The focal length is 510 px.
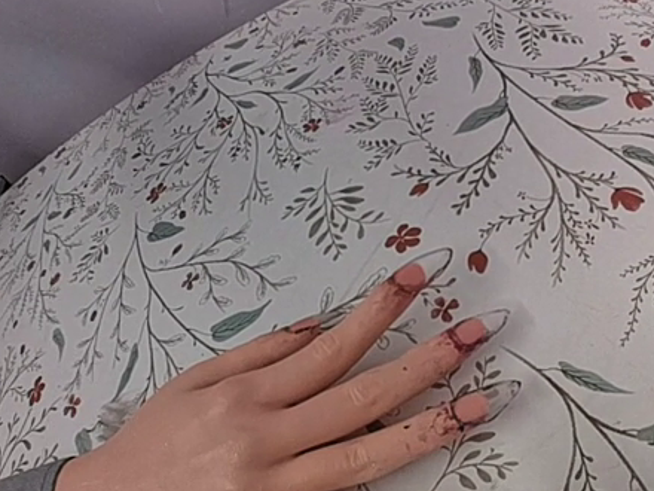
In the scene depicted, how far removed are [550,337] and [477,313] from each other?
31mm

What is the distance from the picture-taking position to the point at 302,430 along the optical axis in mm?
168

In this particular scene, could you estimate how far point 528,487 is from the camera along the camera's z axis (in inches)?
5.70

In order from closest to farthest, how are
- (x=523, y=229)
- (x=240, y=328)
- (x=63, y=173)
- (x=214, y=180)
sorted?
1. (x=523, y=229)
2. (x=240, y=328)
3. (x=214, y=180)
4. (x=63, y=173)

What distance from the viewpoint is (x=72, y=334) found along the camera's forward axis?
301mm

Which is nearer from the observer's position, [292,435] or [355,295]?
[292,435]

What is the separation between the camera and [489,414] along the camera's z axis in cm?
16.5

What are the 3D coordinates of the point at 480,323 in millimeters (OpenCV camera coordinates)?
(55, 28, 174)

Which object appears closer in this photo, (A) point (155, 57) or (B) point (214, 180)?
(B) point (214, 180)

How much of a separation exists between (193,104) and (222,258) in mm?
207

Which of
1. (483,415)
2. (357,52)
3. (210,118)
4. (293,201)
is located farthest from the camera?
(210,118)

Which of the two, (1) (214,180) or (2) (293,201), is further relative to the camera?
(1) (214,180)

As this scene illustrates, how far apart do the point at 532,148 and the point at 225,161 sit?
204 millimetres

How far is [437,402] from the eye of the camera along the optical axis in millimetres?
179

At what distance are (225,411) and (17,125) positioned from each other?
57.1 cm

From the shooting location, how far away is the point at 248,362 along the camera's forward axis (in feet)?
0.664

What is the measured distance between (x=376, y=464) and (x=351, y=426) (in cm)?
1.7

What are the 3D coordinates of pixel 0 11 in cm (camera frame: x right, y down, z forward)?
(-38.7, -27.1, 46.8)

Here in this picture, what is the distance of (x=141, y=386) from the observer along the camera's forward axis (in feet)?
0.809

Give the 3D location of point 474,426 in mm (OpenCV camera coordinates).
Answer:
(48, 60, 155)

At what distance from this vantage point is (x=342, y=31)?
405 mm

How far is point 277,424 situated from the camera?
0.169 m
